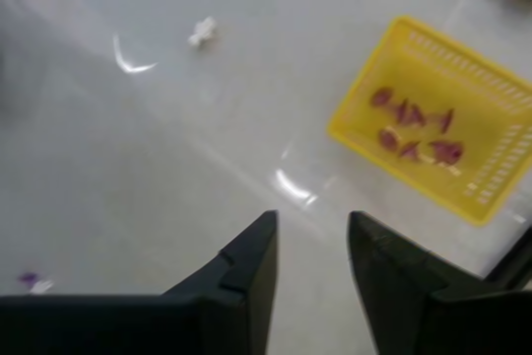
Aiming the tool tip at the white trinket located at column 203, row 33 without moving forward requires 10.2 centimetres left and 8.0 centimetres up.
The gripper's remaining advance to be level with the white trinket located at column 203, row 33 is 27.4 centimetres.
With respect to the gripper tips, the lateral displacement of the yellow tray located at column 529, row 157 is 17.6 centimetres right.
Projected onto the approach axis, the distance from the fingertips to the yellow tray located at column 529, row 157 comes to 14.3 centimetres.
